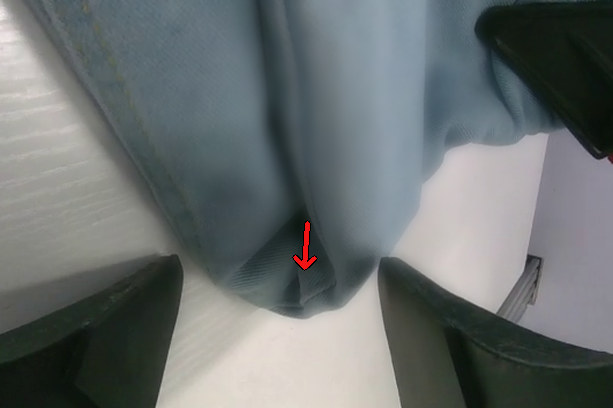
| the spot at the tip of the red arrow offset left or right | Right by 1.0 centimetres. |
